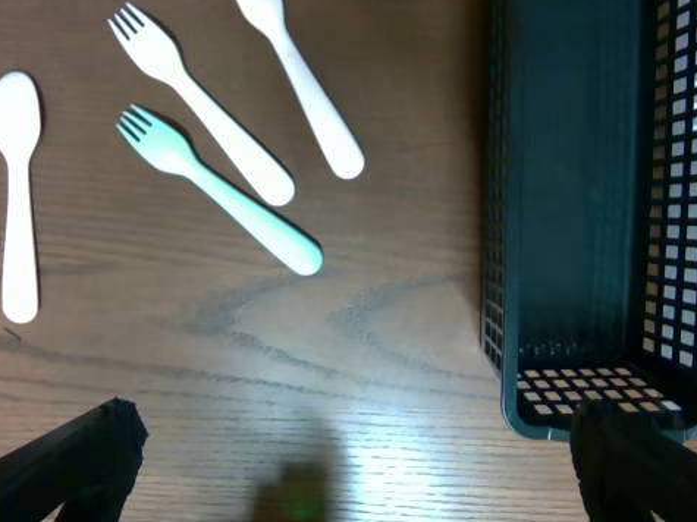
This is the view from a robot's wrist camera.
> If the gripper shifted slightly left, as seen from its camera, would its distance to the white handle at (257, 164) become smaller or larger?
Smaller
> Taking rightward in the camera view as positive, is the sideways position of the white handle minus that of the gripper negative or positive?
Negative
